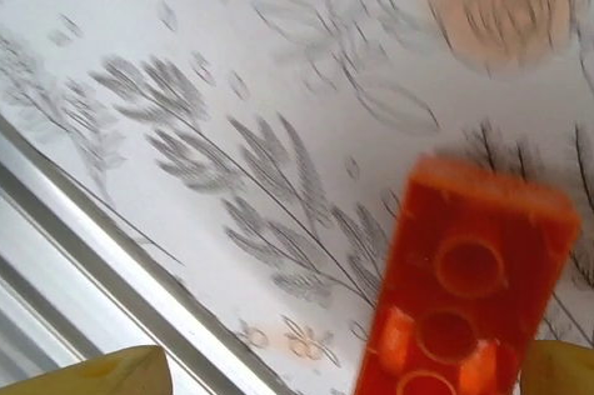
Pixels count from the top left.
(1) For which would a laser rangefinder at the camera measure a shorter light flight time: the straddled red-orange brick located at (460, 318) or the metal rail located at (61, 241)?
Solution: the straddled red-orange brick
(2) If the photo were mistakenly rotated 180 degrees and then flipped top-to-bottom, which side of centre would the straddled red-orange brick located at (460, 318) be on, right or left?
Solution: left
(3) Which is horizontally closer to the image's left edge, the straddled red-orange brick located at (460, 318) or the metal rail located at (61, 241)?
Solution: the metal rail
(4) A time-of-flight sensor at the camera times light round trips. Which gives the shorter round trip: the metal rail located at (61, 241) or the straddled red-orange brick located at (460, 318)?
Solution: the straddled red-orange brick
